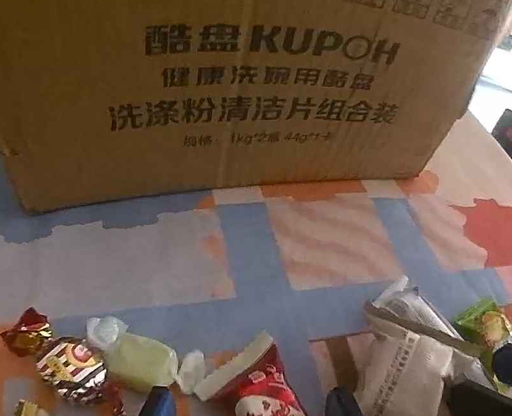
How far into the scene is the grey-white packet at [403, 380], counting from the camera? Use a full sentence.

Measured from the camera, the grey-white packet at [403, 380] is 117mm away.

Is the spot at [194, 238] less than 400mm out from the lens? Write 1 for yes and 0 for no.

1

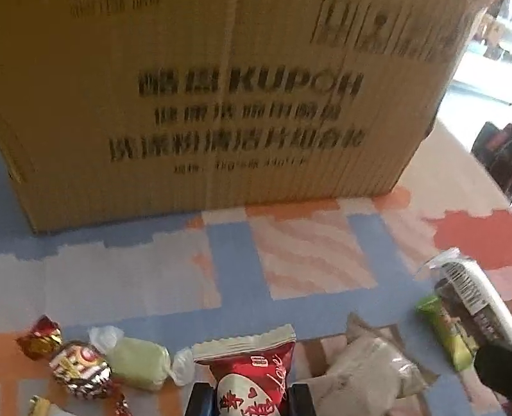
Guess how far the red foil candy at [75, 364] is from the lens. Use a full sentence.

From the viewpoint of this photo, the red foil candy at [75, 364] is 136mm away.

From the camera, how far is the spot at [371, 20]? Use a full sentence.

The distance from the camera to the spot at [371, 20] is 156mm.

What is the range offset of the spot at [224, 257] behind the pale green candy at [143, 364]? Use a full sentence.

The front-to-back separation from the pale green candy at [143, 364] back to the spot at [224, 257] is 59mm.

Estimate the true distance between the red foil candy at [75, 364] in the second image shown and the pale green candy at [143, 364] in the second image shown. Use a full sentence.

The straight-line distance between the red foil candy at [75, 364] in the second image shown and the pale green candy at [143, 364] in the second image shown is 28mm.

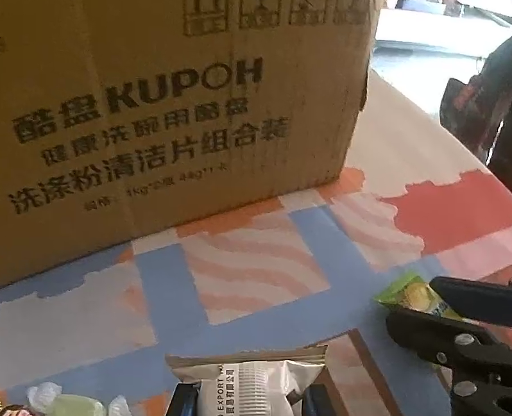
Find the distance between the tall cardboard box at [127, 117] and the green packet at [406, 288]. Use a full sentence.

A straight line from the tall cardboard box at [127, 117] to the green packet at [406, 288] would be 144mm long.

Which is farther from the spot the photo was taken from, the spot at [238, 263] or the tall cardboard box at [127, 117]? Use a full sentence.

As for the spot at [238, 263] and the tall cardboard box at [127, 117], the farther away is the spot at [238, 263].

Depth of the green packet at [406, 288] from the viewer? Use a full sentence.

From the viewpoint of this photo, the green packet at [406, 288] is 173mm away.

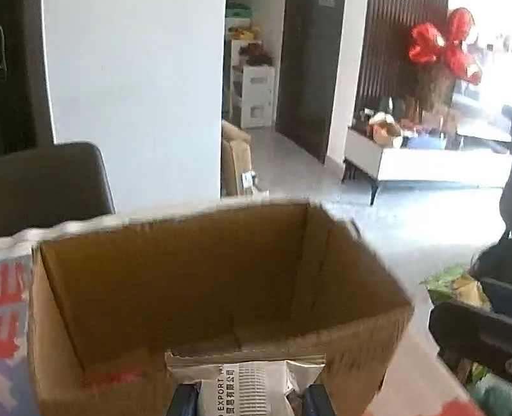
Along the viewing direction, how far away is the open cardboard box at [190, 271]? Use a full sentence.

In camera coordinates, the open cardboard box at [190, 271] has a depth of 327mm.

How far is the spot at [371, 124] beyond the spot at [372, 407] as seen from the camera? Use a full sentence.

Relative to the camera, the spot at [371, 124] is deeper than the spot at [372, 407] by 1944mm.

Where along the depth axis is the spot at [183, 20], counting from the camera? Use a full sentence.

The distance between the lens and the spot at [183, 20] is 1218mm.

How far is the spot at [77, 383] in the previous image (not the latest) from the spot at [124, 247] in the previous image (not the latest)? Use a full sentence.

The spot at [77, 383] in the previous image (not the latest) and the spot at [124, 247] in the previous image (not the latest) are 78mm apart.

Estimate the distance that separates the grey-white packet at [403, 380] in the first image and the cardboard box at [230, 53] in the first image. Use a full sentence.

The segment joining the grey-white packet at [403, 380] in the first image and the cardboard box at [230, 53] in the first image has a length of 133mm.

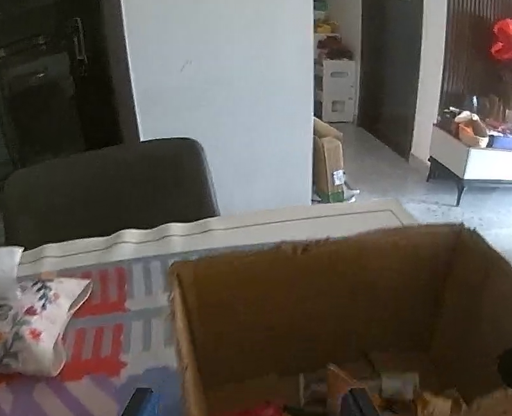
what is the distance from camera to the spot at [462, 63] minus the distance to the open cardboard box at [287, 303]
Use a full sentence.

From the camera, the spot at [462, 63] is more distant than the open cardboard box at [287, 303] by 1856mm.

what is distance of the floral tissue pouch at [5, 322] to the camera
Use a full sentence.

The camera is separated from the floral tissue pouch at [5, 322] by 335mm.

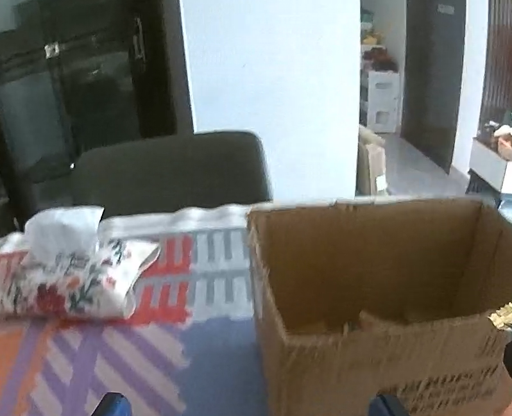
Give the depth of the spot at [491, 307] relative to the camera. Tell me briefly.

The depth of the spot at [491, 307] is 328mm.

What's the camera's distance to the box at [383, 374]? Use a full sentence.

From where the picture was taken, the box at [383, 374] is about 219mm away.

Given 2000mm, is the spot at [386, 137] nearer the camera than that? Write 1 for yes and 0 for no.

0

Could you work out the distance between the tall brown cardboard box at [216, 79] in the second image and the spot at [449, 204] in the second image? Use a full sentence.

The distance separating the tall brown cardboard box at [216, 79] in the second image and the spot at [449, 204] in the second image is roughly 201mm.

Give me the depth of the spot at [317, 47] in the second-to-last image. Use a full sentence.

The estimated depth of the spot at [317, 47] in the second-to-last image from the camera is 3551mm.

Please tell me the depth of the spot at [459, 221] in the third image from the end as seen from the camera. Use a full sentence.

From the lens, the spot at [459, 221] in the third image from the end is about 2333mm away.

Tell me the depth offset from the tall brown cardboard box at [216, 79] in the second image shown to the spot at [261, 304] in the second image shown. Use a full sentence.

The depth offset of the spot at [261, 304] in the second image shown relative to the tall brown cardboard box at [216, 79] in the second image shown is 26mm.

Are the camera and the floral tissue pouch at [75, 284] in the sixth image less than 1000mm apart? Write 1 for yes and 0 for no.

1

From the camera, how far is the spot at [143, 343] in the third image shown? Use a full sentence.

The spot at [143, 343] in the third image shown lies at roughly 164mm from the camera.

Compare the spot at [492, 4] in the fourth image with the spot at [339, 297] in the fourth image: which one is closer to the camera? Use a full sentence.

Measured from the camera, the closer of the spot at [492, 4] in the fourth image and the spot at [339, 297] in the fourth image is the spot at [339, 297] in the fourth image.

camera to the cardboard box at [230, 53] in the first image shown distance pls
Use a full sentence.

In camera coordinates, the cardboard box at [230, 53] in the first image shown has a depth of 143mm.

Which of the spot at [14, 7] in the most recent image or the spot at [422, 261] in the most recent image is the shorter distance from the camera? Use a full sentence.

Of the spot at [14, 7] in the most recent image and the spot at [422, 261] in the most recent image, the lower depth value goes to the spot at [422, 261] in the most recent image.

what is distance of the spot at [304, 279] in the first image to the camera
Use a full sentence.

The camera sees the spot at [304, 279] in the first image at a depth of 175mm.

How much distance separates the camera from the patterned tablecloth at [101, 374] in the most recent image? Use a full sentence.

The photo places the patterned tablecloth at [101, 374] in the most recent image at a depth of 360mm.

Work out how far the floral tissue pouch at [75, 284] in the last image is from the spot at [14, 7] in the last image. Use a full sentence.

The spot at [14, 7] in the last image lies at a distance from the floral tissue pouch at [75, 284] in the last image of about 1368mm.

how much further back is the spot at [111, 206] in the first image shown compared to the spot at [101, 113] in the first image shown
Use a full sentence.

From the camera, the spot at [111, 206] in the first image shown is more distant than the spot at [101, 113] in the first image shown by 41mm.

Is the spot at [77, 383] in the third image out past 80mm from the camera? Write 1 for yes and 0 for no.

1

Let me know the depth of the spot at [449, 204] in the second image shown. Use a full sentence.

Relative to the camera, the spot at [449, 204] in the second image shown sits at a depth of 274mm.

